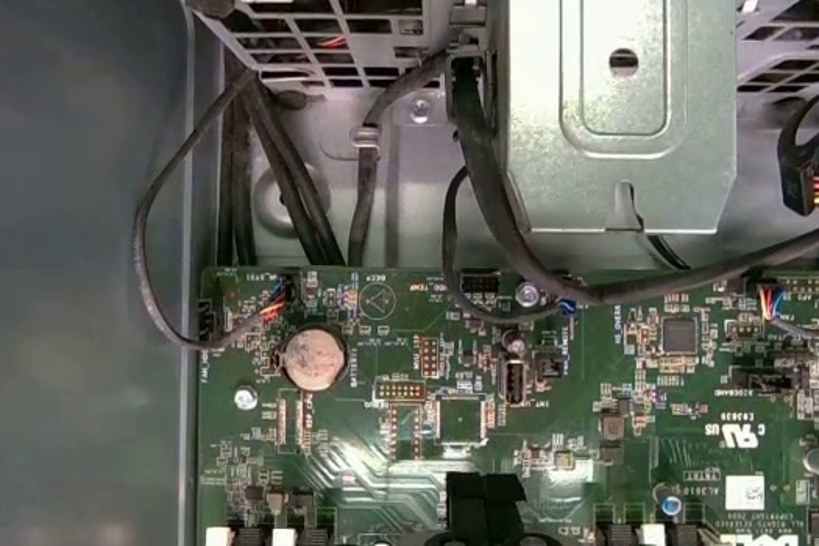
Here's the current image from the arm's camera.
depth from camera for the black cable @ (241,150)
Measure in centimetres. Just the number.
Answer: 22.2
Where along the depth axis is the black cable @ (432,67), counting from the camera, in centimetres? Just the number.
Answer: 17.9
